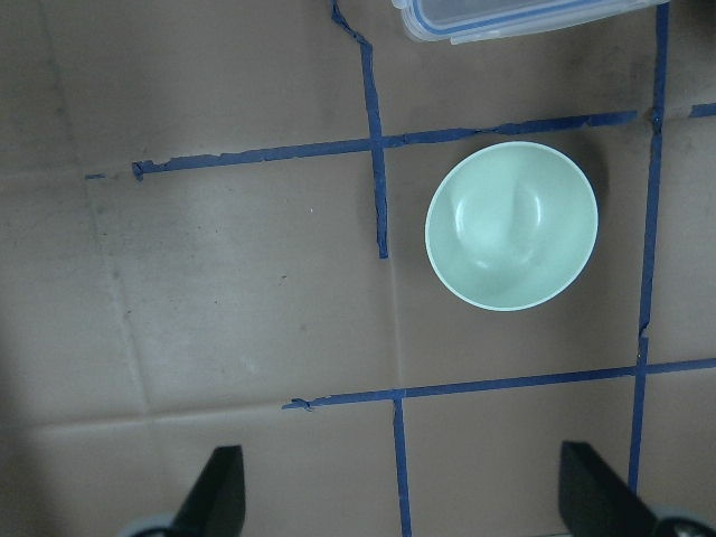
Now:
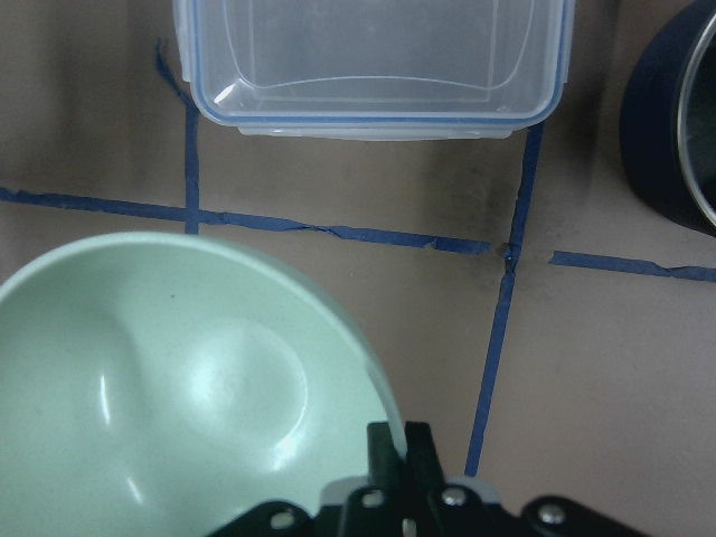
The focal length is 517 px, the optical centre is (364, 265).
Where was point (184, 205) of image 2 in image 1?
[368, 135]
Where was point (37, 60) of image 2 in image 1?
[223, 32]
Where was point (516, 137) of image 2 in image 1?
[647, 11]
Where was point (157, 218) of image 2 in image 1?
[346, 152]
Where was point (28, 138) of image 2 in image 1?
[223, 104]
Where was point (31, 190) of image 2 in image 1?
[231, 151]
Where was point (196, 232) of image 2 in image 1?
[382, 157]
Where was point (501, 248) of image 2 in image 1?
[648, 113]
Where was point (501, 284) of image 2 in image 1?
[651, 145]
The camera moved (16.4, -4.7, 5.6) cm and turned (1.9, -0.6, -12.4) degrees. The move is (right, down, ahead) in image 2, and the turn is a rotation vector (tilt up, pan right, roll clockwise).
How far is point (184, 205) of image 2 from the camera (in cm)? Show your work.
Match in image 1: (368, 135)
Lens distortion: small
With the camera's turn undone = (368, 135) rotated by (-1.9, 0.6, 12.4) degrees = (399, 157)
Parallax in x = 399 - 184 = 215 px
Pixels from centre = 399 - 364 = 35 px
Depth = (focal length · move right - pixels from centre · move ahead) / parallax = (517 · 16.4 - 35 · 5.6) / 215 = (8478.8 - 196) / 215 = 8282.8 / 215 = 38.5 cm
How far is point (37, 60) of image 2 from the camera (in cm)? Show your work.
Match in image 1: (223, 32)
Lens distortion: small
With the camera's turn undone = (223, 32) rotated by (-1.9, 0.6, 12.4) degrees = (281, 29)
Parallax in x = 281 - 37 = 244 px
Pixels from centre = 281 - 364 = -83 px
Depth = (focal length · move right - pixels from centre · move ahead) / parallax = (517 · 16.4 - (-83) · 5.6) / 244 = (8478.8 - (-464.8)) / 244 = 8943.6 / 244 = 36.7 cm
